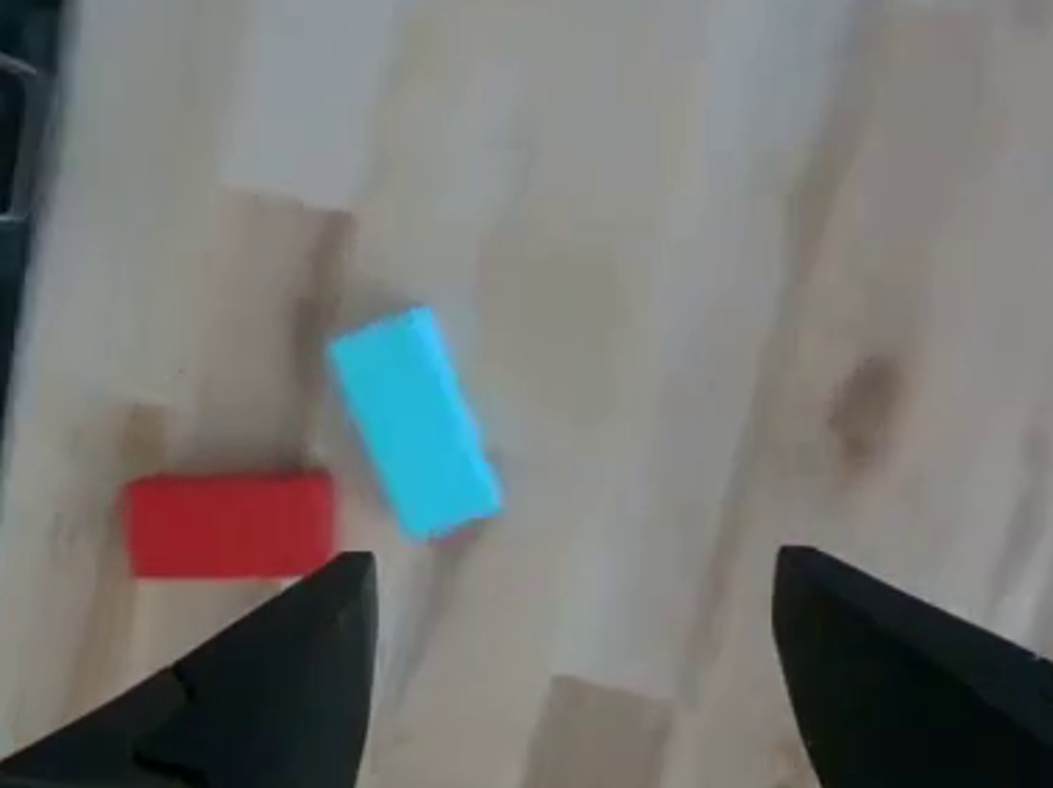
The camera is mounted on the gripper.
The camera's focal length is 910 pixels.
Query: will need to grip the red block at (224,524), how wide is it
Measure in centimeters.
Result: Somewhere near 3.0 centimeters.
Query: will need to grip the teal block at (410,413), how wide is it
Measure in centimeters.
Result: Somewhere near 3.1 centimeters.
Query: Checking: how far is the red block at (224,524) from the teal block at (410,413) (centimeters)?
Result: About 6.5 centimeters.
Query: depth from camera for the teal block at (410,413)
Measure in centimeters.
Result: Around 25.5 centimeters.
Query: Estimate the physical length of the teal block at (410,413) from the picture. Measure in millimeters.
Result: About 61 millimeters.
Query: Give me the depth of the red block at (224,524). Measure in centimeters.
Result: Looks like 26.4 centimeters.
